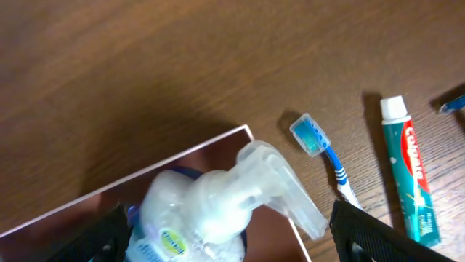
Could you work out how far sideways the hand needs to shift to line up with the toothbrush located at (312, 138) (centimetres)? Round it. Answer in JSON. Count right as positive.
Answer:
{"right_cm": 7}
What's the approach-axis offset to the toothbrush located at (312, 138) from the fingertips (centimetres)? Round it. Answer in JSON.
Answer:
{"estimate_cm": 12}
